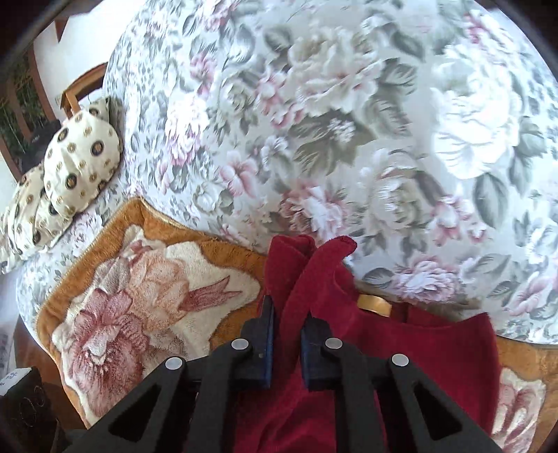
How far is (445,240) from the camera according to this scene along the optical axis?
16.7cm

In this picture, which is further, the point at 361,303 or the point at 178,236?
the point at 178,236

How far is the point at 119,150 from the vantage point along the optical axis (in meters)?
0.376

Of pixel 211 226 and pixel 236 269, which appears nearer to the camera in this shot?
pixel 236 269

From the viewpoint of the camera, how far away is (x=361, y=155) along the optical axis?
0.180 m

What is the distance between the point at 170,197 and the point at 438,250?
43.8 cm

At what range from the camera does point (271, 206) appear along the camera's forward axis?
0.259 m

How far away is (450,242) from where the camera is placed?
0.165 metres

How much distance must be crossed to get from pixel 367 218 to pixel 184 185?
294 millimetres

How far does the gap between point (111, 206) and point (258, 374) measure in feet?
1.841

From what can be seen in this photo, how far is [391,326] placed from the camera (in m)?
0.202

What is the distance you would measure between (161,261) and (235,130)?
9.74 inches

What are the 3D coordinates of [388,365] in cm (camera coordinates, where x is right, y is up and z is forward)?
(3.9, -4.3, 6.3)

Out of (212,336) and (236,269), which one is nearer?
(212,336)

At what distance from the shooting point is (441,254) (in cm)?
17.5

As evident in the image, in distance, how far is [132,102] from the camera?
0.314m

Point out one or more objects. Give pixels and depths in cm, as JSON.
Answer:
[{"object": "plush blanket", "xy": [139, 278], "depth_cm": 33.2}, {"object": "floral sofa", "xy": [314, 122], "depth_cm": 19.2}]

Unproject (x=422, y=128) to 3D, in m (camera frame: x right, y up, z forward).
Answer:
(0.128, 0.108, 0.141)
